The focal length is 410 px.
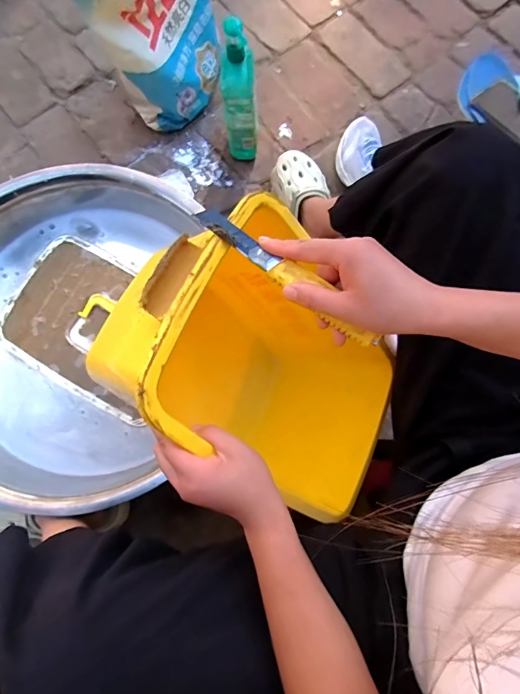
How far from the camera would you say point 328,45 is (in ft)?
3.304

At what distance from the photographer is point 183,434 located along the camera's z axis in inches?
14.13

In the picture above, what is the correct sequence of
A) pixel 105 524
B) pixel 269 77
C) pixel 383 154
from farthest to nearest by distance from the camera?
pixel 269 77 > pixel 105 524 > pixel 383 154

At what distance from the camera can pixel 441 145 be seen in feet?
1.398

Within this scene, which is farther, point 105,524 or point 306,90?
point 306,90

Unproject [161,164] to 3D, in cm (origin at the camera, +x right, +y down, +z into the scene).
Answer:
(-22.5, -41.5, 93.0)

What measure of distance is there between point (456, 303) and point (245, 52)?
65.6cm

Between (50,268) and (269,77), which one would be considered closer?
(50,268)

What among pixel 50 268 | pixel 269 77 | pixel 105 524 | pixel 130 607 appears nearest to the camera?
pixel 130 607

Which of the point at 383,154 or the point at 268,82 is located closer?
the point at 383,154

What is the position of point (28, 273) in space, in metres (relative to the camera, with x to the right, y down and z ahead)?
(-0.458, -0.146, 0.809)

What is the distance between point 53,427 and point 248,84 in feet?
2.416

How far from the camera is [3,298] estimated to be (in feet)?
2.631

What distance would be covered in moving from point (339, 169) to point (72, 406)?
2.464ft

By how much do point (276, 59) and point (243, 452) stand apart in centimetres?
99.6

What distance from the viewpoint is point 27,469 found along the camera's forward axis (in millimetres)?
719

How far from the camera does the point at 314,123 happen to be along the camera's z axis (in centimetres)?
95.8

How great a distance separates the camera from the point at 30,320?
0.796m

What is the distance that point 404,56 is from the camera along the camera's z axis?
39.50 inches

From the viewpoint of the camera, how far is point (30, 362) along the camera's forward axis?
2.580 feet

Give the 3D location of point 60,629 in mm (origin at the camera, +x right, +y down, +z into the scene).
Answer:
(-171, 242, 350)

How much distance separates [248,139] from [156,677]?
0.888m

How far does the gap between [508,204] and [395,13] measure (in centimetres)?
93.4
